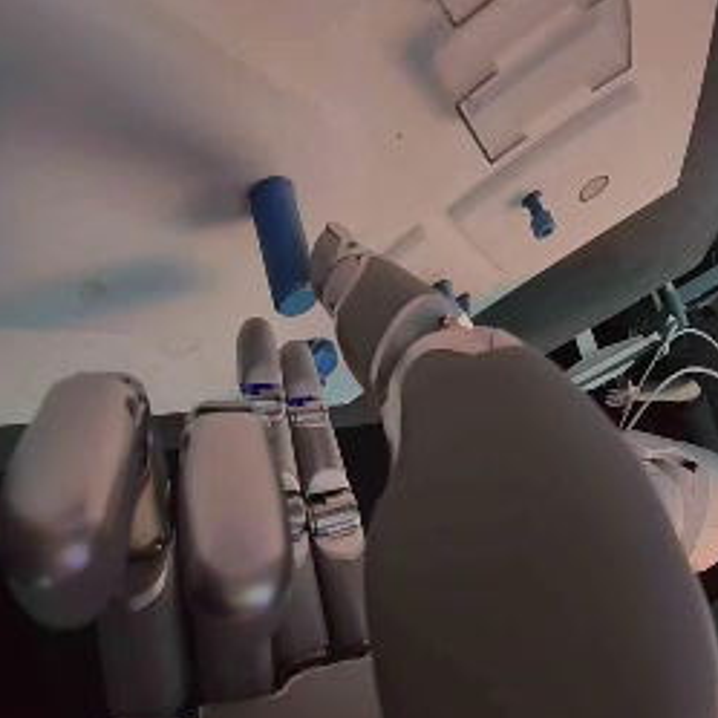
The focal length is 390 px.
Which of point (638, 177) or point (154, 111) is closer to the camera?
point (154, 111)

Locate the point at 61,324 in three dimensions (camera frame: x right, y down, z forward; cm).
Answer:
(-13.7, -1.7, 15.2)

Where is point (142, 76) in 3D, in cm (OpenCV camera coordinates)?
(-6.1, -6.4, 9.1)

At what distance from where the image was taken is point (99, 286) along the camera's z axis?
0.477 feet

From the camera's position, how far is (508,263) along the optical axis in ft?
0.906

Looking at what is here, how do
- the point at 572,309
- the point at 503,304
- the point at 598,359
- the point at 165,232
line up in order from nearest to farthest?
the point at 165,232, the point at 503,304, the point at 572,309, the point at 598,359

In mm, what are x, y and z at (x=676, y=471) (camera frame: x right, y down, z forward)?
(291, 74, 274)

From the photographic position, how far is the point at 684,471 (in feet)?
0.898

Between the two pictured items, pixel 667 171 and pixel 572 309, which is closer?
pixel 667 171

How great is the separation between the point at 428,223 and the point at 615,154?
0.119 metres

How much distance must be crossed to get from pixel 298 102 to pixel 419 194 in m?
0.081

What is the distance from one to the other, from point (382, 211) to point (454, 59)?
0.256 ft

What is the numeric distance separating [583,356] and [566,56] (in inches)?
63.38

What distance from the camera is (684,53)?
13.3 centimetres

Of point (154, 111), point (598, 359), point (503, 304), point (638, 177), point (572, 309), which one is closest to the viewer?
point (154, 111)

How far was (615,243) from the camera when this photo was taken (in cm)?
33.0

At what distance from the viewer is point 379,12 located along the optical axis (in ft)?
0.340

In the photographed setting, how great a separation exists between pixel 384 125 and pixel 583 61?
77mm

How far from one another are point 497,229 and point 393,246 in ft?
0.219

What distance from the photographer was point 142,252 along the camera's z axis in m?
0.143

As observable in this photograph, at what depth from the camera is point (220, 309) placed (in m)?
0.201

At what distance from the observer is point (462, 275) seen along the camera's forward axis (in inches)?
10.48

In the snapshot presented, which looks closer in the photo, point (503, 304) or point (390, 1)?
point (390, 1)
